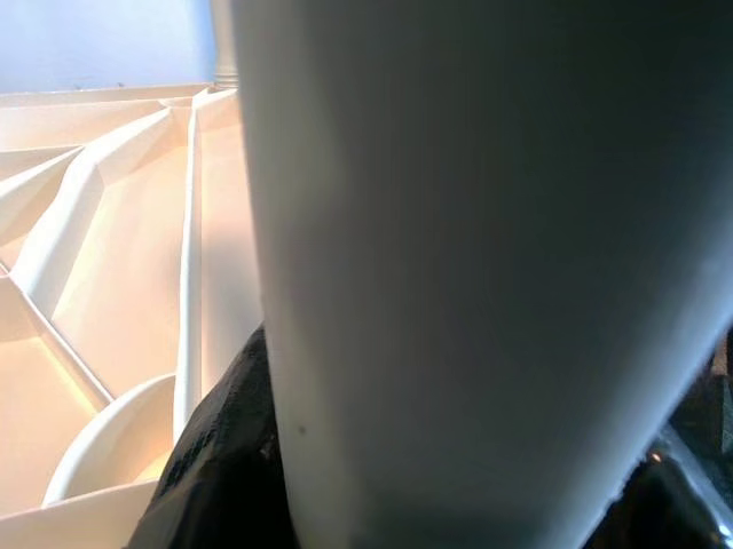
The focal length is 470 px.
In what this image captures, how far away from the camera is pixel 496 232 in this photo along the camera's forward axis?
0.151 feet

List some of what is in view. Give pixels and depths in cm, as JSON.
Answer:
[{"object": "leg", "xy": [481, 262], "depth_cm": 4.7}]

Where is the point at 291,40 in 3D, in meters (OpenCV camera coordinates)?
(-0.007, -0.022, 0.044)

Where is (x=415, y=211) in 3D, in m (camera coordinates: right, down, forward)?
(0.005, -0.006, 0.046)

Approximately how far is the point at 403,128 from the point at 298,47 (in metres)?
0.013

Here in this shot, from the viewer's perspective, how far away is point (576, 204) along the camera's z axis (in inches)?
1.76

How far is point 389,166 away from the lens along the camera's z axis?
0.045 m

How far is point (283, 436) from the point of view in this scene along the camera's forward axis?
6.0 cm

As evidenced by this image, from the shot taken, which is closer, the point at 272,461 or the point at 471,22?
the point at 471,22

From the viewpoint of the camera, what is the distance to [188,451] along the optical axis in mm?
60

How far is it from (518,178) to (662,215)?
0.015 m

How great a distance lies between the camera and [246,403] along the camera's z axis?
0.063 metres

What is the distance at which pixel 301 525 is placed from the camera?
6.2 centimetres

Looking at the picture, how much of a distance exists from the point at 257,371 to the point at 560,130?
0.050 meters

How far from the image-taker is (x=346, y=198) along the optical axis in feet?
0.156

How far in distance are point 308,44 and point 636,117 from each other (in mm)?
31
